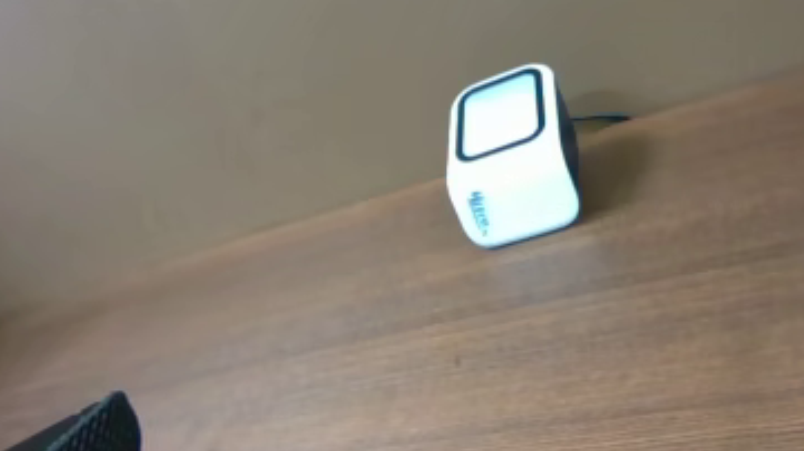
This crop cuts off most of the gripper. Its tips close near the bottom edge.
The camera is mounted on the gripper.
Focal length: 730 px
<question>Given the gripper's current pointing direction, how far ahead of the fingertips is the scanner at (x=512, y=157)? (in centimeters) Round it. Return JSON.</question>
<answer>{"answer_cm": 40}</answer>
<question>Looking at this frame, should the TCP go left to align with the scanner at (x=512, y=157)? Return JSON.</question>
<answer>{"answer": false}</answer>
